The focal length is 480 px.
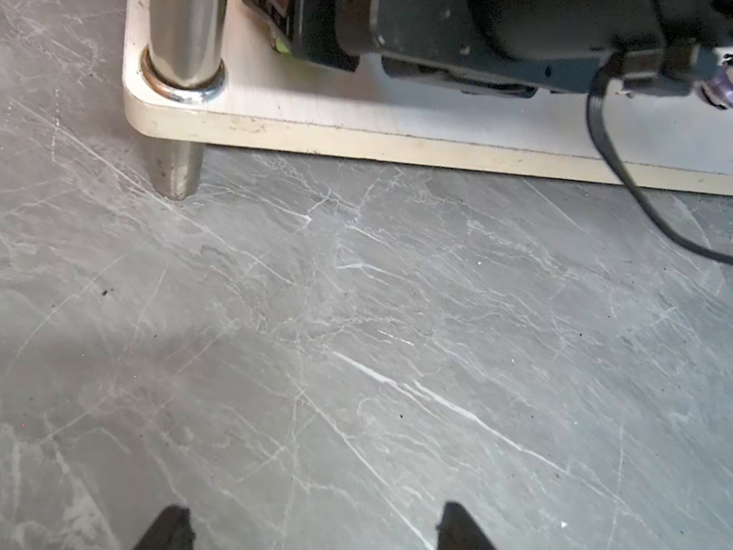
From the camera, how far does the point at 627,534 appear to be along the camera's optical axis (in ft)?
0.79

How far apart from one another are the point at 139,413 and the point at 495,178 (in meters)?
0.24

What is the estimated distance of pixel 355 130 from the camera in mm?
189

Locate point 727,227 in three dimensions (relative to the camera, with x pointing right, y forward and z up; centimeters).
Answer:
(26.8, 38.6, 3.4)

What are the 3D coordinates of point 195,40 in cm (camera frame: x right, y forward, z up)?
(-5.7, 15.0, 7.3)

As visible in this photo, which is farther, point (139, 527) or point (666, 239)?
point (666, 239)

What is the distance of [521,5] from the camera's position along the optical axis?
0.359ft

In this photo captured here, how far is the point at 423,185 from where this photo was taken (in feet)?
0.93

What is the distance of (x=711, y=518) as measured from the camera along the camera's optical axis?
10.37 inches

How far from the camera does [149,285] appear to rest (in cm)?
19.6

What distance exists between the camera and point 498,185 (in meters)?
0.31

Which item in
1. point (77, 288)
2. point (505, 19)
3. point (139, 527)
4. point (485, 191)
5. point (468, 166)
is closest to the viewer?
point (505, 19)

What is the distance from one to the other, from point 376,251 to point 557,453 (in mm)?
126

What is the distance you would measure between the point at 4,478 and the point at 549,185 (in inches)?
12.73

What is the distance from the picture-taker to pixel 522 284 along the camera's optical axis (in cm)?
28.1

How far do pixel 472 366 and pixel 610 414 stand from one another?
0.269 ft

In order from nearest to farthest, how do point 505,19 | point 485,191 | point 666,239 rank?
point 505,19 → point 485,191 → point 666,239

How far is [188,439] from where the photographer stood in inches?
7.05

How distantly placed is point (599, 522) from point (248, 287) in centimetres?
19.2

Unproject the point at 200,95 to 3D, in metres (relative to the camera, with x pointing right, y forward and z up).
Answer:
(-0.060, 0.164, 0.061)

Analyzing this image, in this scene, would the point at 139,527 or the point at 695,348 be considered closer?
the point at 139,527

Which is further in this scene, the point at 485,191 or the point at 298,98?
the point at 485,191

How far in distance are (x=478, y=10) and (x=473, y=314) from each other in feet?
0.54
